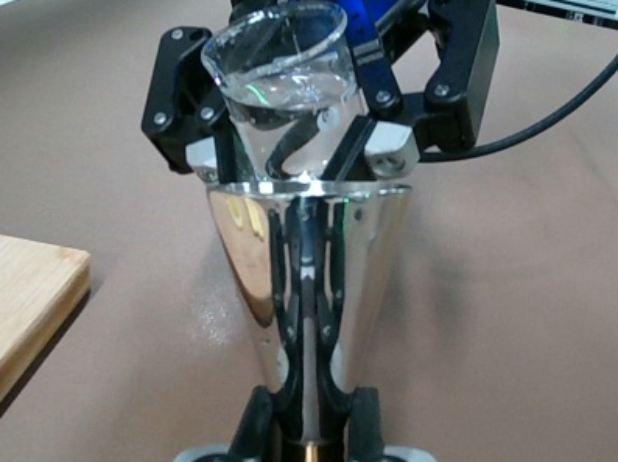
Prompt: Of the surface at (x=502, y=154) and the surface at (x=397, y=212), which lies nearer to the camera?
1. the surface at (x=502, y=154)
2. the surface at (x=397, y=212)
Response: 2. the surface at (x=397, y=212)

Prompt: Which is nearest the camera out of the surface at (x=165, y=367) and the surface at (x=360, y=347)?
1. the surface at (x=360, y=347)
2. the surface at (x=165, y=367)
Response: 1. the surface at (x=360, y=347)

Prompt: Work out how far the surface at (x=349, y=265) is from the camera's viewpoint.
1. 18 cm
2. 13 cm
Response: 2. 13 cm

